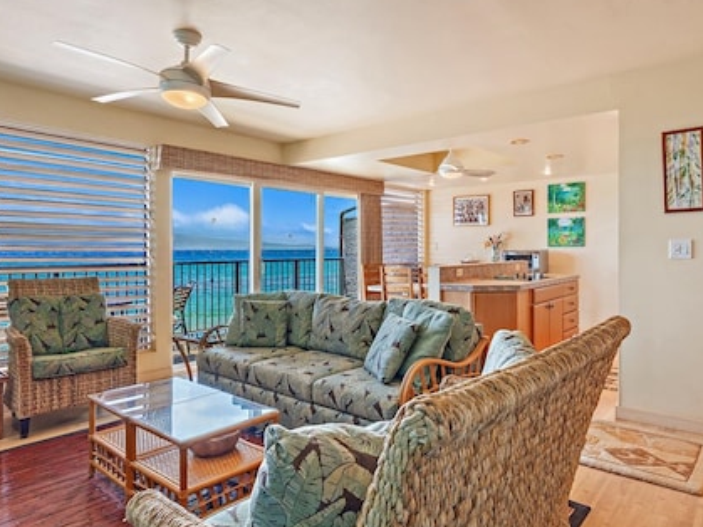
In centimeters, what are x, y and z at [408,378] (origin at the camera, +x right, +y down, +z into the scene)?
(29, 58, 244)

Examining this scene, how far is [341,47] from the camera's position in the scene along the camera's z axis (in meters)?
3.01

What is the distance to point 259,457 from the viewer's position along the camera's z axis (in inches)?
88.8

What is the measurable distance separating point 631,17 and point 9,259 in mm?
4470

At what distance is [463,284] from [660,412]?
6.10ft

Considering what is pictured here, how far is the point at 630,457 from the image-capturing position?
2533 millimetres

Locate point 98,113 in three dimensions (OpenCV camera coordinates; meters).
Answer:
(-2.03, -1.21, 4.36)

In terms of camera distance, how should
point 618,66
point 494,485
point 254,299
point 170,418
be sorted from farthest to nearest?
point 254,299 → point 618,66 → point 170,418 → point 494,485

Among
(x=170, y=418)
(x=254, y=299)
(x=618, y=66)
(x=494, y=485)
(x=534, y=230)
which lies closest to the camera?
(x=494, y=485)

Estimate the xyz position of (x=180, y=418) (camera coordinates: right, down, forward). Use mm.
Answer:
(-779, 726, 2382)

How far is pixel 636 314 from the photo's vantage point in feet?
10.2

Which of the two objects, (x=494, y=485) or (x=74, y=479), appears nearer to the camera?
(x=494, y=485)

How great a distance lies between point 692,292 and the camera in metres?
2.89

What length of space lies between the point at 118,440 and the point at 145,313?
2205 mm

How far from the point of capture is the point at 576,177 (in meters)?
6.03

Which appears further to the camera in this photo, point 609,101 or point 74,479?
point 609,101

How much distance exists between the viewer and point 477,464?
75cm

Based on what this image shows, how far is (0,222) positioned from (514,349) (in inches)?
161

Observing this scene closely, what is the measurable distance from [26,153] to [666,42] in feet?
14.8

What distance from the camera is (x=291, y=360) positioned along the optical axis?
132 inches

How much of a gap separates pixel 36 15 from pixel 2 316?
225 centimetres

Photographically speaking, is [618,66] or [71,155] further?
[71,155]

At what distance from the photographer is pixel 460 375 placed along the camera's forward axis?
2.74 metres
